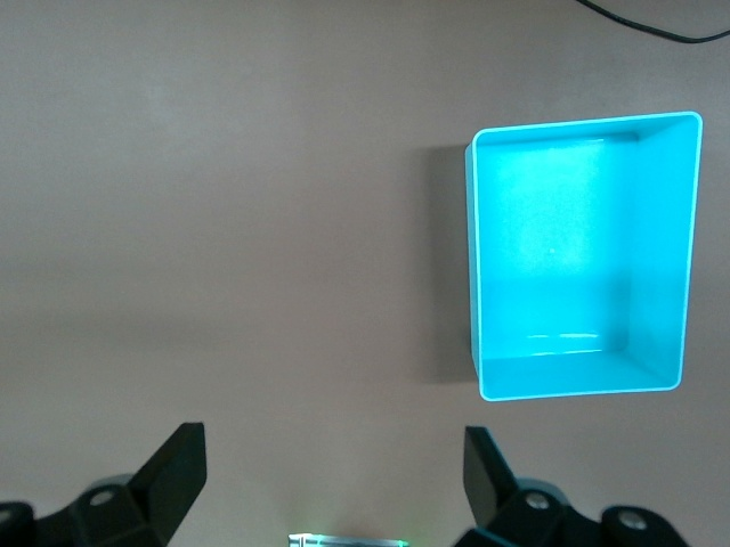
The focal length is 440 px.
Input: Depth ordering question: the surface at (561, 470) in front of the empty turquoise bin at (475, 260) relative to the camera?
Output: nope
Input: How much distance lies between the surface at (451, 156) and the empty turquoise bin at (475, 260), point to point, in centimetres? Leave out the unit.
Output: 14.3
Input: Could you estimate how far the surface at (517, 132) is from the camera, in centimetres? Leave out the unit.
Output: 48.0
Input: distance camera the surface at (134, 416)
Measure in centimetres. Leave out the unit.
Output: 66.3
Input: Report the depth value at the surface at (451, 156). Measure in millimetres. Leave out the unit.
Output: 571
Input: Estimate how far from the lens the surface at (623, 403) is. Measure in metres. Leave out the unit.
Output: 0.635
